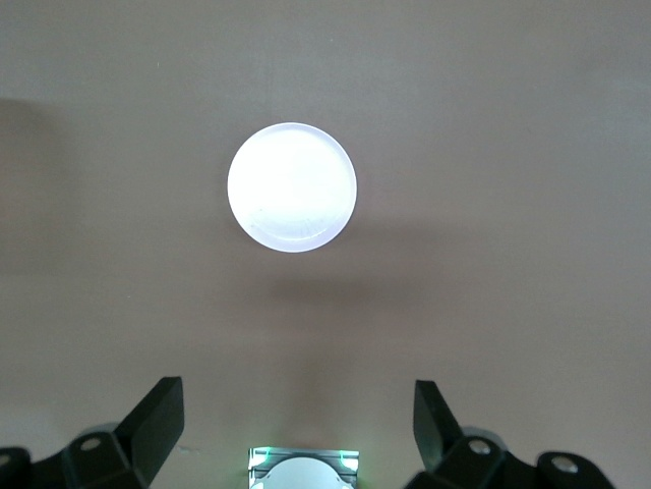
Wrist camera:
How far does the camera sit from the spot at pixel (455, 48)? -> 0.534 metres.
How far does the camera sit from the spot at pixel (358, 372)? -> 0.655 metres.
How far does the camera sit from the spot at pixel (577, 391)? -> 0.666 metres.
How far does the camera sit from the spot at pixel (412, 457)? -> 0.701 metres.
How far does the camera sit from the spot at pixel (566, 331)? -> 0.639 metres.
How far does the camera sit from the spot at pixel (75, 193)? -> 0.580 metres.
